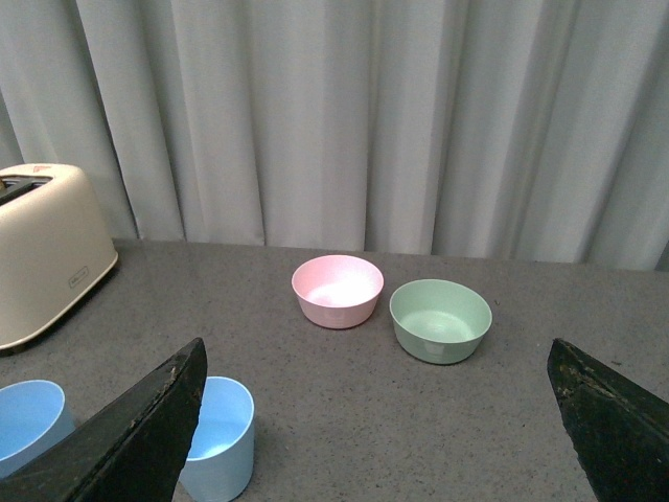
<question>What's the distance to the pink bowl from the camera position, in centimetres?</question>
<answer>59.6 centimetres</answer>
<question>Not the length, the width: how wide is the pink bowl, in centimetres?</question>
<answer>11.2 centimetres</answer>
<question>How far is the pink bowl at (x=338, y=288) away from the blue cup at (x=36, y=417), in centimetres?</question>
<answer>36.8 centimetres</answer>
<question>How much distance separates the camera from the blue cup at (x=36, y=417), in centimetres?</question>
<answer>35.6 centimetres</answer>
